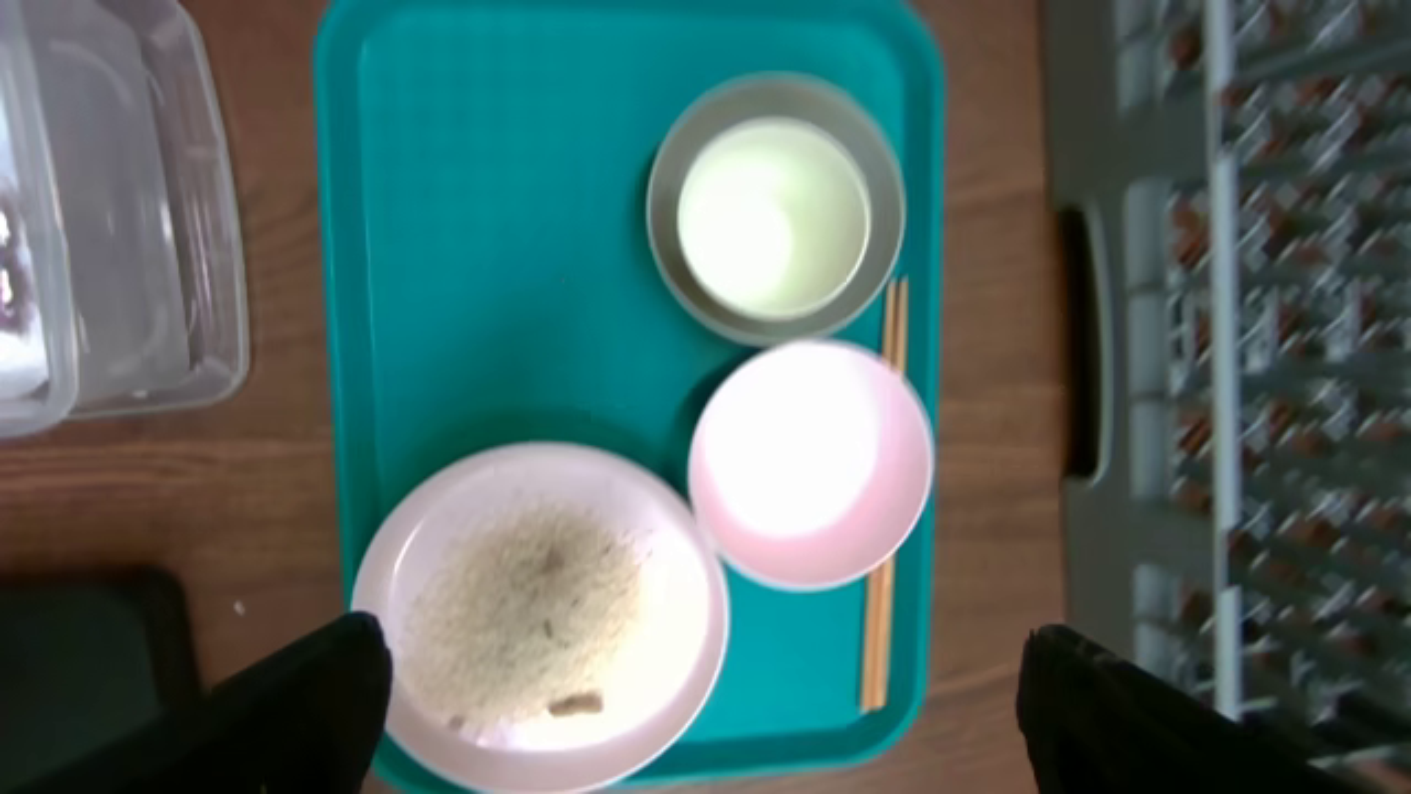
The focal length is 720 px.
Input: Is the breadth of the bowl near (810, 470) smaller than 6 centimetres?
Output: No.
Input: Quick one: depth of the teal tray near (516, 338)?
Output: About 36.0 centimetres.
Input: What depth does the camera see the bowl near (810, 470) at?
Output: About 38.6 centimetres.
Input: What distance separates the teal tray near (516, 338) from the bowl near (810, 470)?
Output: About 16.8 centimetres.
